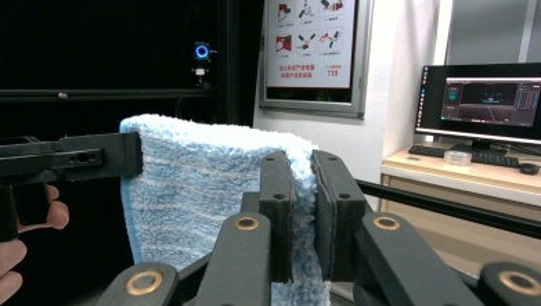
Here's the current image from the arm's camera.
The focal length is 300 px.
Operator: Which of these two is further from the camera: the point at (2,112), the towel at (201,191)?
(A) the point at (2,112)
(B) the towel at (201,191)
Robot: (A)
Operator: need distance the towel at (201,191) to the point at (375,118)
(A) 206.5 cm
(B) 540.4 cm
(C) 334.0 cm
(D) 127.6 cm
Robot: (D)
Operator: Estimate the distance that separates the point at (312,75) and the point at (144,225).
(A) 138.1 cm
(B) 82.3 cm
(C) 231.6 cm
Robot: (A)
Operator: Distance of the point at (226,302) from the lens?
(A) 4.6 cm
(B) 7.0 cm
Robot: (A)
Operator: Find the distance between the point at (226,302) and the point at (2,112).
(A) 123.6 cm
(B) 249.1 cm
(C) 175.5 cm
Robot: (A)
